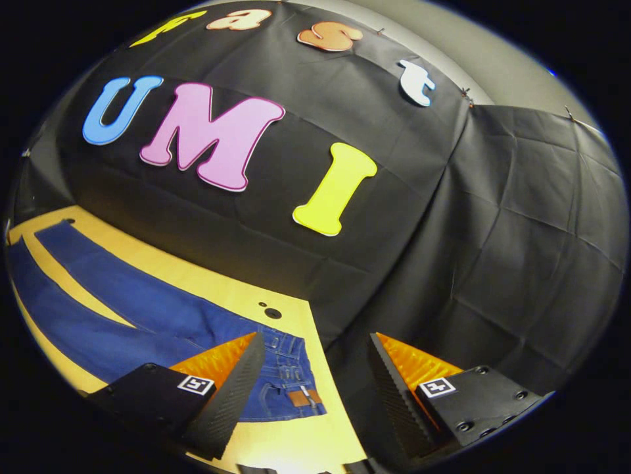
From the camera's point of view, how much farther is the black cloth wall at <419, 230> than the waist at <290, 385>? Approx. 17.3 inches
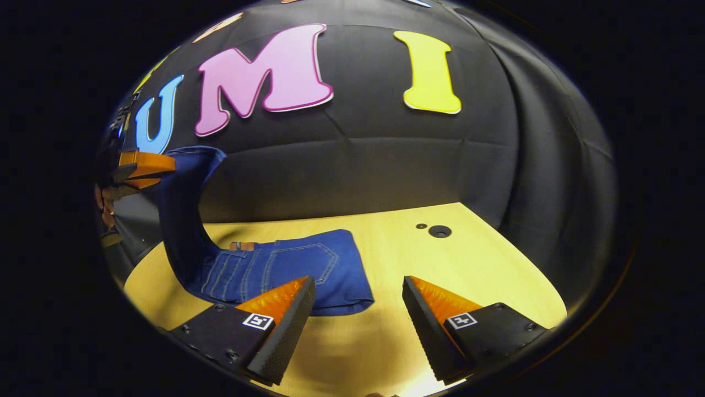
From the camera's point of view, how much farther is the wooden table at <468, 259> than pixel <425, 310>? Approx. 7.1 inches
